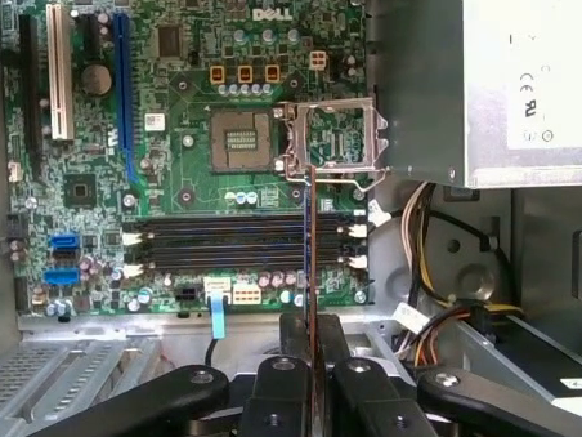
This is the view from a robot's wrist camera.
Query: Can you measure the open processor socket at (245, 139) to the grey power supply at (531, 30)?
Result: 19.0 cm
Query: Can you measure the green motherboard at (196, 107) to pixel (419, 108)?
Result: 15.1 cm
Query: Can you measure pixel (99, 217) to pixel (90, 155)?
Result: 4.3 cm
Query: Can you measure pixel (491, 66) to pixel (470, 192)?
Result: 17.4 cm
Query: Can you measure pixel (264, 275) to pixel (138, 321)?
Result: 9.9 cm
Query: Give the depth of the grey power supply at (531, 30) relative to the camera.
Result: 20.6 cm
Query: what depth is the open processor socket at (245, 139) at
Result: 34.3 cm
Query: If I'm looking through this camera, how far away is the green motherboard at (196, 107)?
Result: 33.9 cm
